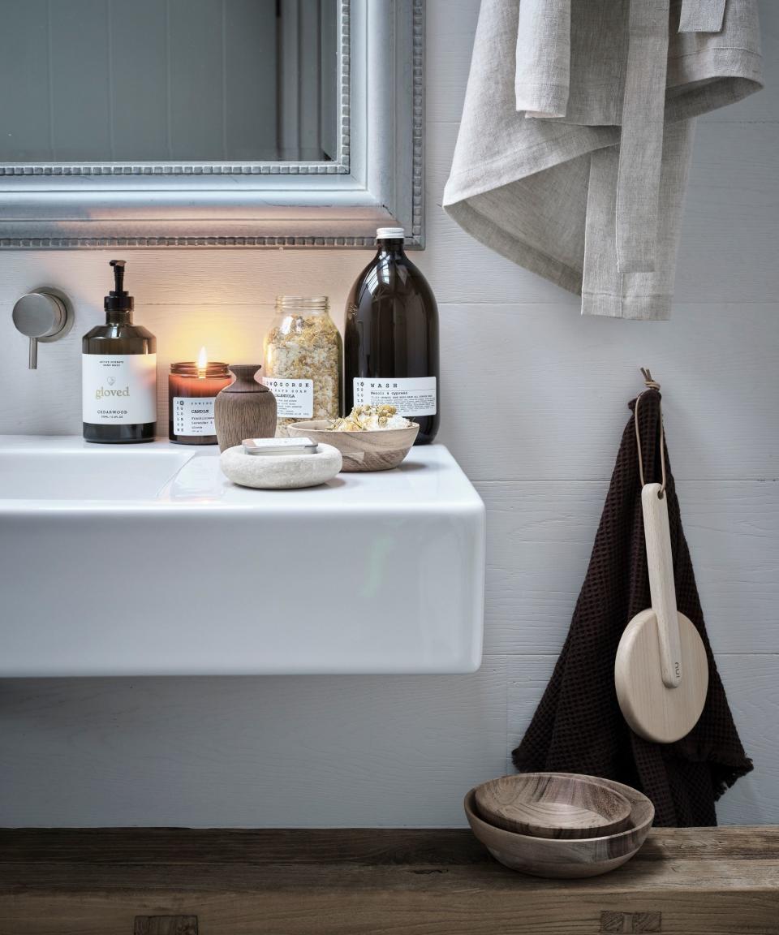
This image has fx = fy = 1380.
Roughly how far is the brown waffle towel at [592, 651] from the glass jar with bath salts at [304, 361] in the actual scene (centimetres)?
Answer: 46.5 cm
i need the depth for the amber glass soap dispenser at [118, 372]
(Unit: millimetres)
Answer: 1459 mm
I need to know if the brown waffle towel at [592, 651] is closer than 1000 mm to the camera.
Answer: nope
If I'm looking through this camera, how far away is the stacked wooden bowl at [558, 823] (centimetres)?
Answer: 137.9 cm
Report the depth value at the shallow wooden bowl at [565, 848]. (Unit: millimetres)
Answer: 1331 mm
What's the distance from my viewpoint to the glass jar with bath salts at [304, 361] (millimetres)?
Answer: 1429 mm
